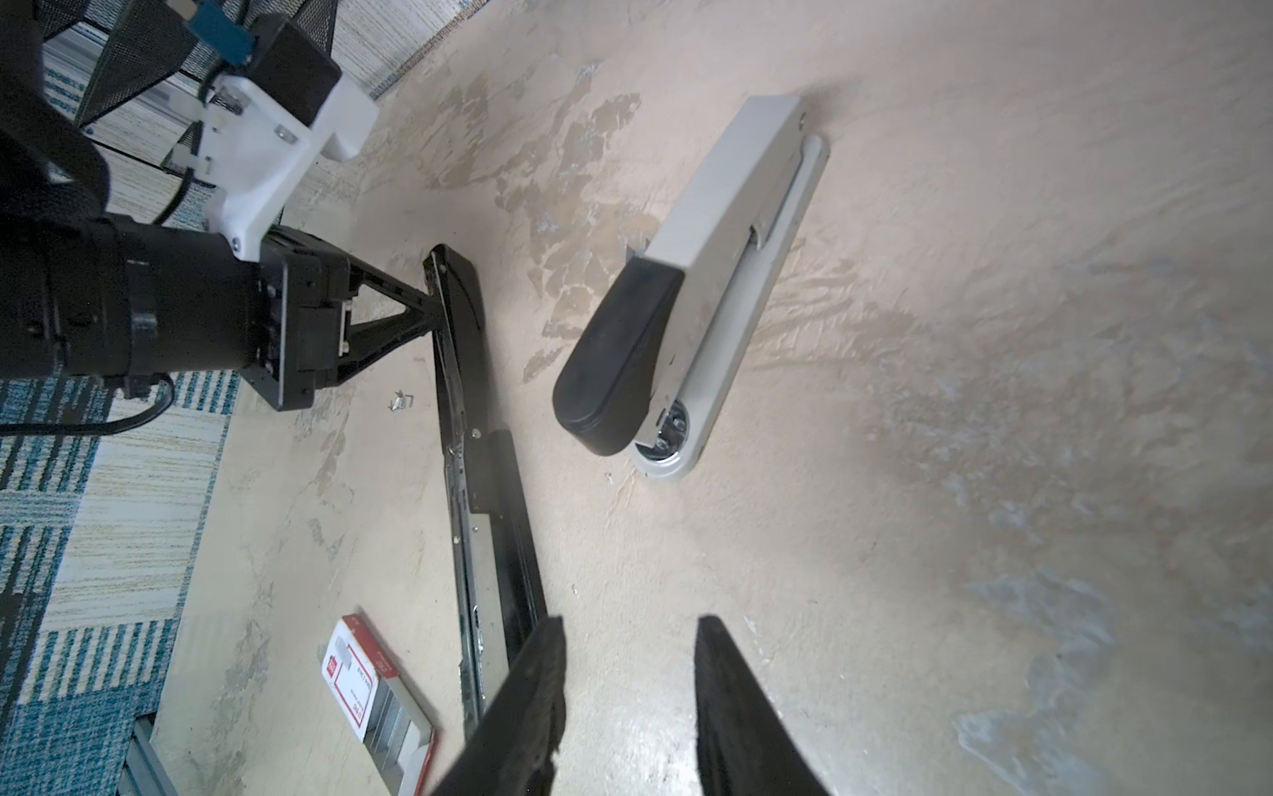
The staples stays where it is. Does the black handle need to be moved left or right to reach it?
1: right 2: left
2
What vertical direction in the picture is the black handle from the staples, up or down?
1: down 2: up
2
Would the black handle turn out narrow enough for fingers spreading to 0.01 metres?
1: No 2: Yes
1
